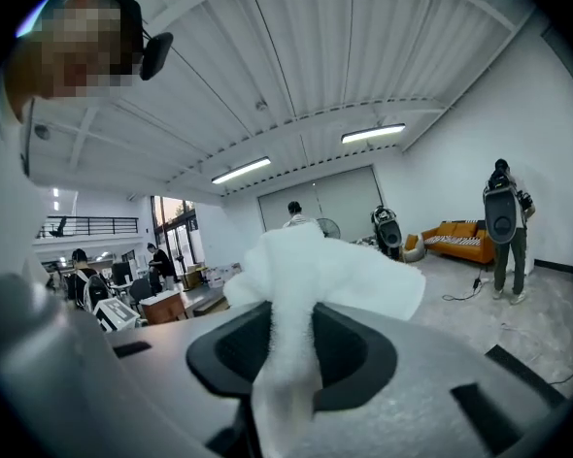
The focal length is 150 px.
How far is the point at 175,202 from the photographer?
540.2cm

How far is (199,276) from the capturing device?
4.585m

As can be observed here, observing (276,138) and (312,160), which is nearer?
(276,138)

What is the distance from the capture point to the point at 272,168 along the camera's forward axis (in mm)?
3466

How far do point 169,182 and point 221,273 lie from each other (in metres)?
2.681

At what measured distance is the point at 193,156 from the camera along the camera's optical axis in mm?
2105

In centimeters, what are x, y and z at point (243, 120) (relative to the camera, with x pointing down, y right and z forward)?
(-148.2, -60.1, 169.7)

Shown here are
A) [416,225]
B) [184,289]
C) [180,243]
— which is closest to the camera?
[416,225]

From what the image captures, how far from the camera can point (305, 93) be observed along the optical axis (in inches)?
56.09

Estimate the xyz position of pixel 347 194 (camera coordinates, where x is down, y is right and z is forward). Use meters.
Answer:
(-0.980, 1.713, 3.879)

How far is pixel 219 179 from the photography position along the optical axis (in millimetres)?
2477

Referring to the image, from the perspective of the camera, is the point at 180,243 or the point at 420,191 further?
the point at 180,243

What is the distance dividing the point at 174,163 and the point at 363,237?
468.5 cm

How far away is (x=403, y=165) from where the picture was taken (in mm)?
3172

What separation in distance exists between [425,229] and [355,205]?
84.16 inches

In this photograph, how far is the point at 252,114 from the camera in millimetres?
1635

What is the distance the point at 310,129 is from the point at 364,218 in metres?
2.906
